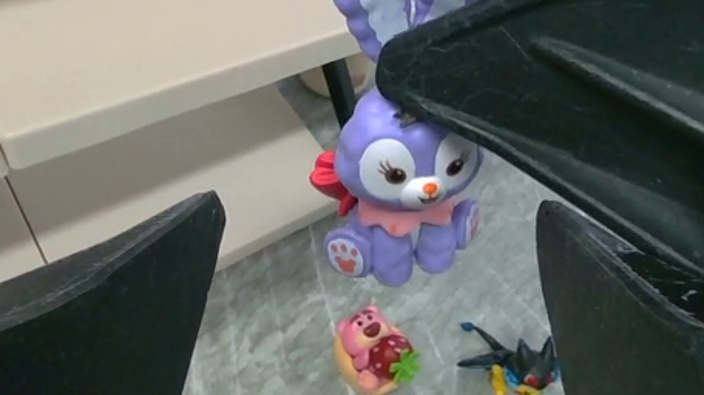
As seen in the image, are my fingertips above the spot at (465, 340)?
yes

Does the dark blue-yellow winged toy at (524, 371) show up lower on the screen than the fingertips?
yes

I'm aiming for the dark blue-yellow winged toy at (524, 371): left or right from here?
right

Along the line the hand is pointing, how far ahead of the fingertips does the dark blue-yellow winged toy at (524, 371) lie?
approximately 0.067 m

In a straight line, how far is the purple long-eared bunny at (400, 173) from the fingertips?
approximately 0.018 m

